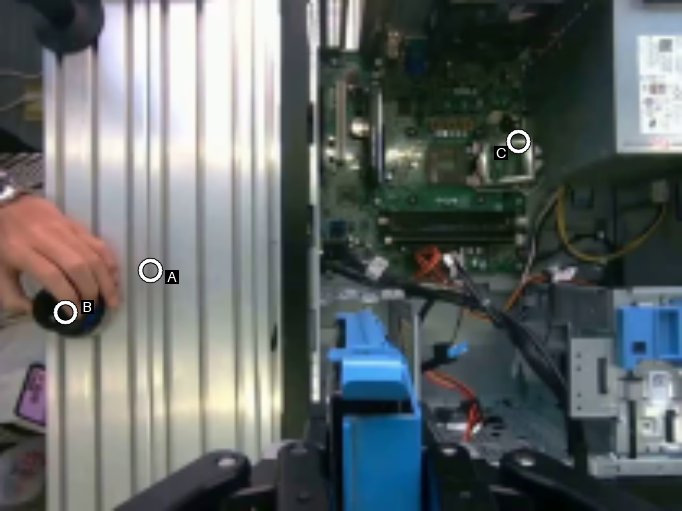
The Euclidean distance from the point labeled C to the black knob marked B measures 497 mm.
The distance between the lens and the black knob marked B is 418 mm.
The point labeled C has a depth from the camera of 446 mm.
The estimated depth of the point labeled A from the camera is 475 mm.
